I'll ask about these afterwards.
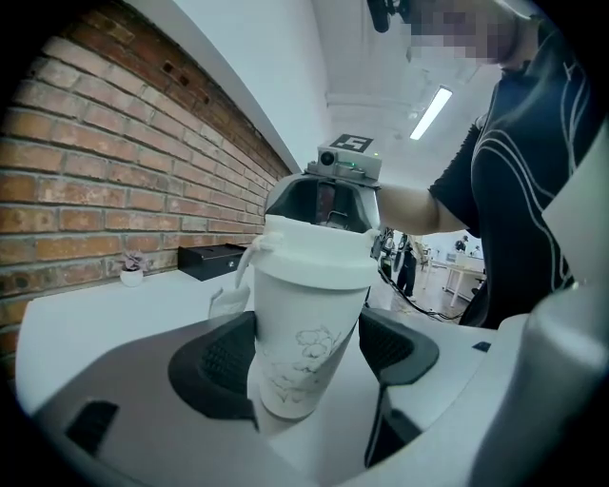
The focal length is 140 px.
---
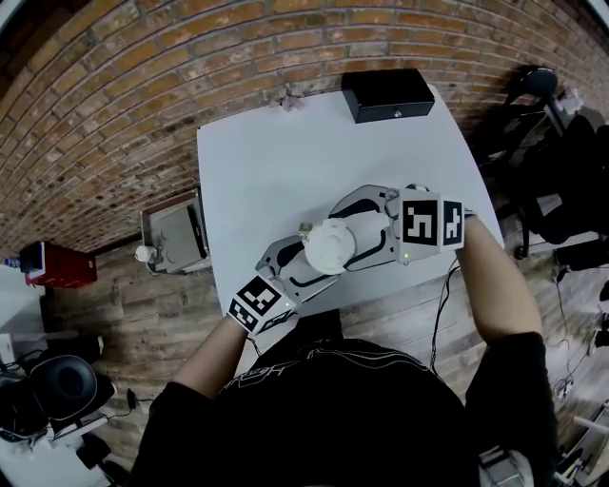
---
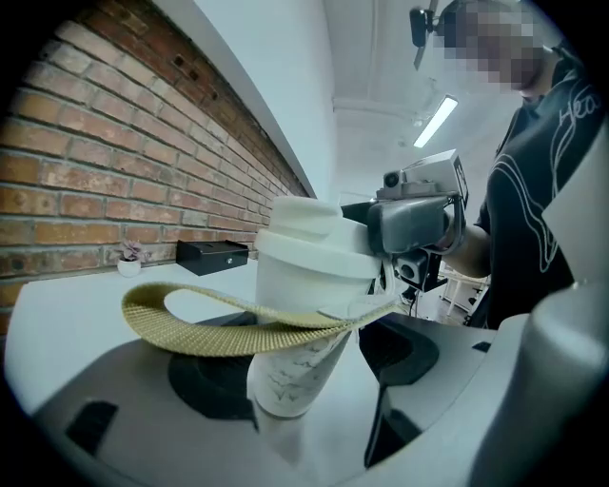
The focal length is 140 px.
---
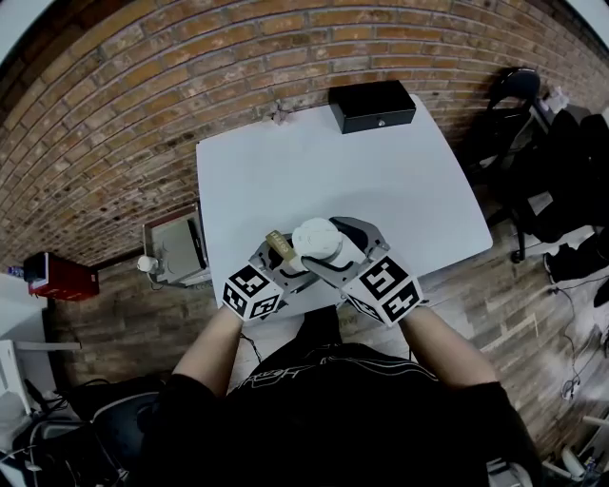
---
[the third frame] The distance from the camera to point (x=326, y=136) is 147.4 centimeters.
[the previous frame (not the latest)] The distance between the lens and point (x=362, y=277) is 8.5 centimeters.
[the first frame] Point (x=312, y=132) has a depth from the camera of 113.1 centimeters.
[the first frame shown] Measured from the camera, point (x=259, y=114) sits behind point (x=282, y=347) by 40.7 centimeters.
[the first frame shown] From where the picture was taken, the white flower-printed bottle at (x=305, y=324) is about 6.4 centimeters away.
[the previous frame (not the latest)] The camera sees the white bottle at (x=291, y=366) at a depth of 9.0 centimeters.
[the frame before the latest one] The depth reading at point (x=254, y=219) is 81.0 centimeters.
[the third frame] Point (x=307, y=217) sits 8.3 centimeters from the camera.
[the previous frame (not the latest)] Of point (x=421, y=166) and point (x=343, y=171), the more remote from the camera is point (x=343, y=171).
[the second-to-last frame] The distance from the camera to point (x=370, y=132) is 205.8 centimeters.
